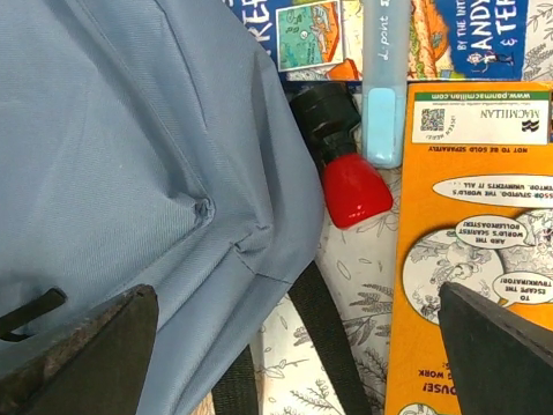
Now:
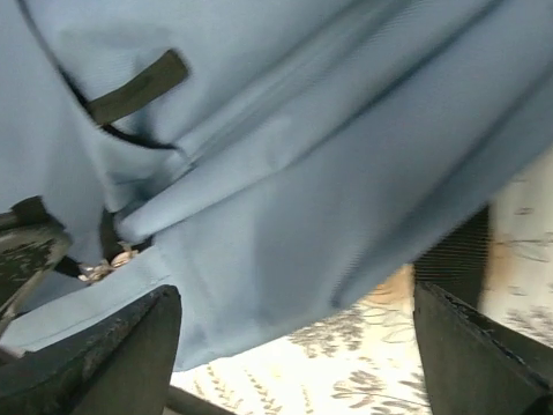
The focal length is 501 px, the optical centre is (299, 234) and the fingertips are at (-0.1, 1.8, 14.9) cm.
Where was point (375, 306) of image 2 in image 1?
out of view
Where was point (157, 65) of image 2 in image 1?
[43, 297]
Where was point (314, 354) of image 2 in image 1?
out of view
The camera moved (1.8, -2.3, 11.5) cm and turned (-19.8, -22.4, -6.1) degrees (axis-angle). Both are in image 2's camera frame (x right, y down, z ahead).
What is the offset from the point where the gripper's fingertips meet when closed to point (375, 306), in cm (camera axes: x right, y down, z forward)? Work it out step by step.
Match in image 1: out of view, so can't triangulate
Depth: about 22.3 cm
Right of the camera = (x - centre x) * depth / focal length = (375 - 299) * 22.3 / 501 = 3.4 cm
Down from the camera = (y - centre y) * depth / focal length = (306 - 234) * 22.3 / 501 = 3.2 cm
Offset = (right, down, depth) - fingertips = (3.4, 3.2, 22.3) - (-0.1, 1.8, 14.9) = (3.5, 1.4, 7.4) cm
Between the fingers? no
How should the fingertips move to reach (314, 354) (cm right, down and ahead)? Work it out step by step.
Match in image 1: out of view, so can't triangulate
Depth: about 25.0 cm
Right of the camera = (x - centre x) * depth / focal length = (314 - 299) * 25.0 / 501 = 0.7 cm
Down from the camera = (y - centre y) * depth / focal length = (354 - 234) * 25.0 / 501 = 6.0 cm
Offset = (right, down, depth) - fingertips = (0.7, 6.0, 25.0) - (-0.1, 1.8, 14.9) = (0.8, 4.2, 10.1) cm
Between the fingers? no
